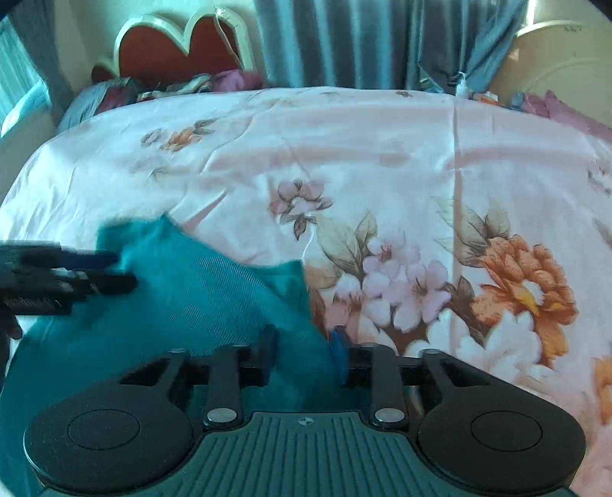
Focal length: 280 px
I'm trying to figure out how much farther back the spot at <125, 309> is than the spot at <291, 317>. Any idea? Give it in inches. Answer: About 1.1 in.
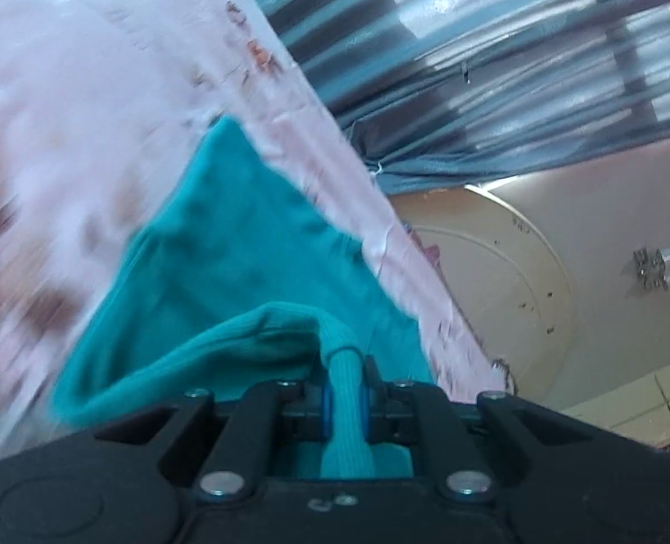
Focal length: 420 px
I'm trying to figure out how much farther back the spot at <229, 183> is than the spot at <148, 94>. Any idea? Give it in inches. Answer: About 1.9 in.
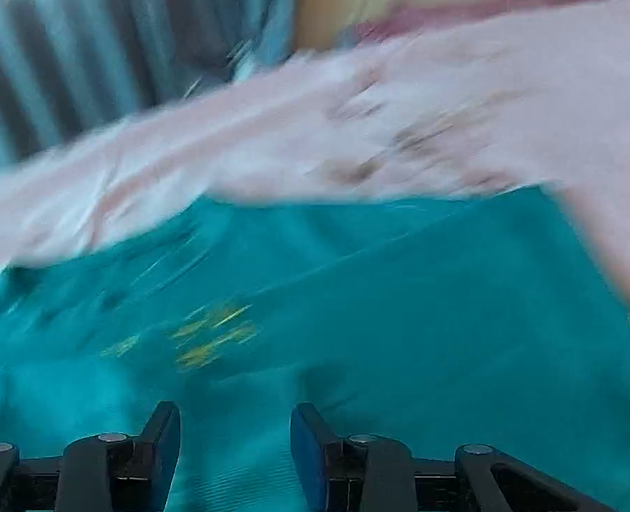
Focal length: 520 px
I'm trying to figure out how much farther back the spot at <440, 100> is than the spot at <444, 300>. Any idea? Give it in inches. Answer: About 7.2 in.
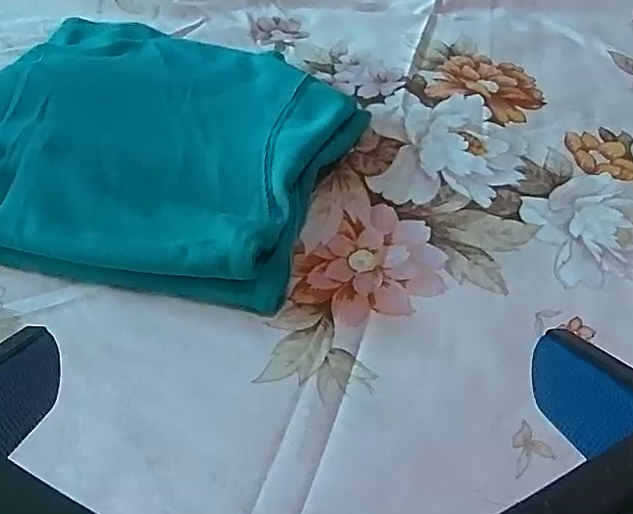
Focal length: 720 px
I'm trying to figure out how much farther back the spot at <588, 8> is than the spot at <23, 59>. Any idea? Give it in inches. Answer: About 6.2 in.
